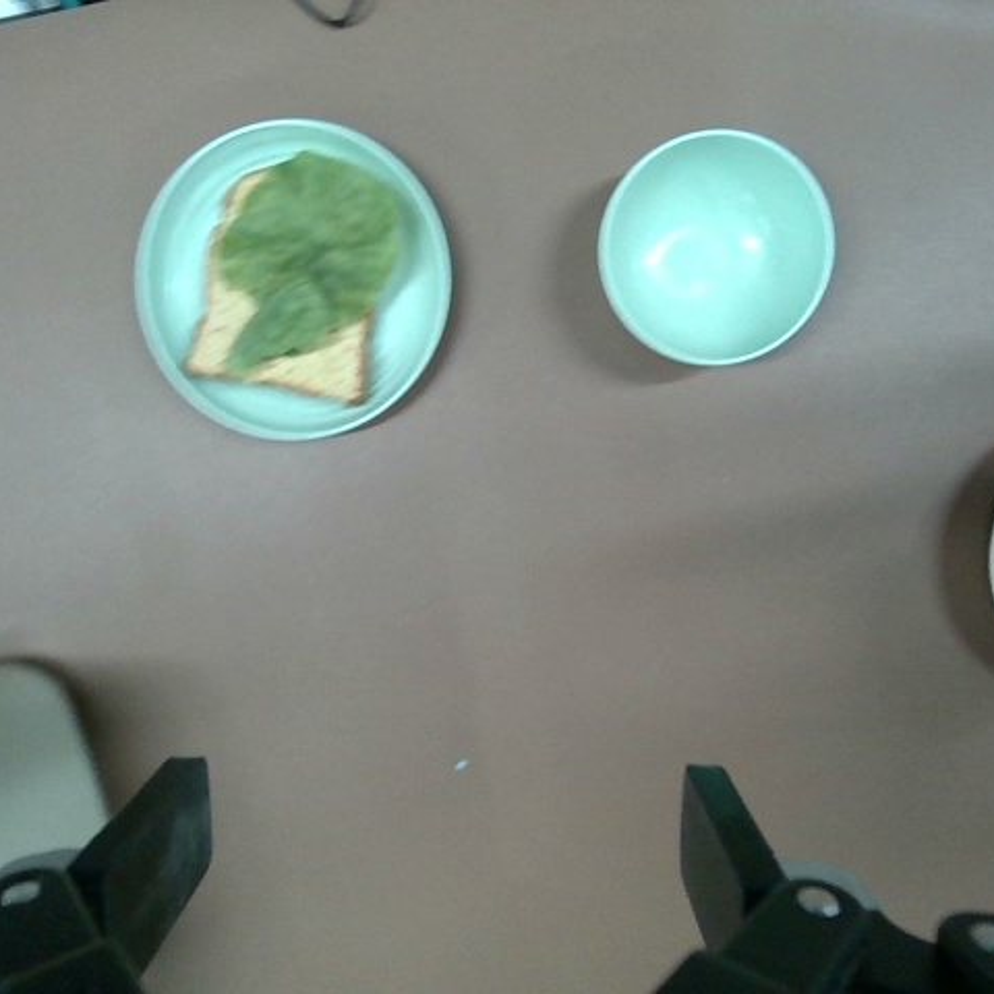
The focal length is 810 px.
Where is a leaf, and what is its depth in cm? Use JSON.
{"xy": [309, 247], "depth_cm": 50.1}
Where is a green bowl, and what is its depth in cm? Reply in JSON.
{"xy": [719, 232], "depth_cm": 50.7}
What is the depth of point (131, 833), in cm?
12.3
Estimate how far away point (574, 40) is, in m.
0.510
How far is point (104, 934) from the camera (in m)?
0.114
